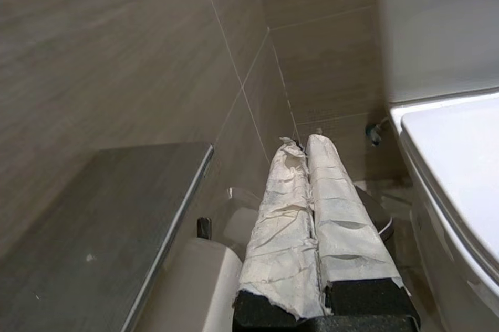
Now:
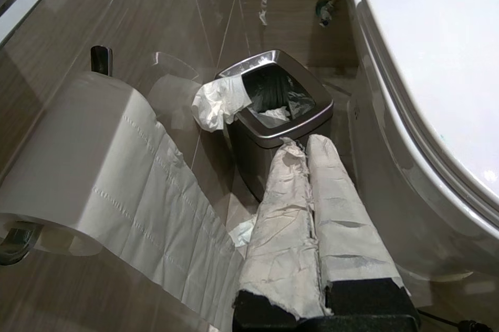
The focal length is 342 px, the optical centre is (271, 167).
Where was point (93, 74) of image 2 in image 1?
[199, 239]
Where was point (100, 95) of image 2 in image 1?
[204, 255]
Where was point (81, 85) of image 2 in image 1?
[191, 248]
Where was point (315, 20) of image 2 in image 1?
[366, 142]
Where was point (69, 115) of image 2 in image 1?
[184, 273]
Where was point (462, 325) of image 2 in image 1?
out of view
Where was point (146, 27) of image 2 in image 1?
[226, 180]
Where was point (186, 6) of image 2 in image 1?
[254, 154]
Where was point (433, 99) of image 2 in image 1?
[484, 217]
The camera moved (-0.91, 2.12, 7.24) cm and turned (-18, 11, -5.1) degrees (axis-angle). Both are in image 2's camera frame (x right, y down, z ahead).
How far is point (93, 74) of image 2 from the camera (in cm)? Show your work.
In image 1: (199, 239)
Lens distortion: small
Without the rotation = (199, 239) rotated by (18, -11, 5.1) degrees = (126, 121)
Parallax in y = 121 − 74 = 47 px
Pixels from centre = 121 − 167 = -46 px
Depth = (focal length × move down − pixels from centre × move ahead) ÷ parallax = (342 × 2.12 − (-46) × 7.24) ÷ 47 = (725.04 − (-333.04)) ÷ 47 = 1058.08 ÷ 47 = 22.5 cm
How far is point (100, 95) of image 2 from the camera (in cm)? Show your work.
In image 1: (204, 255)
Lens distortion: small
Without the rotation = (204, 255) rotated by (18, -11, 5.1) degrees = (132, 138)
Parallax in y = 138 − 95 = 43 px
Pixels from centre = 138 − 167 = -29 px
Depth = (focal length × move down − pixels from centre × move ahead) ÷ parallax = (342 × 2.12 − (-29) × 7.24) ÷ 43 = (725.04 − (-209.96)) ÷ 43 = 935 ÷ 43 = 21.7 cm
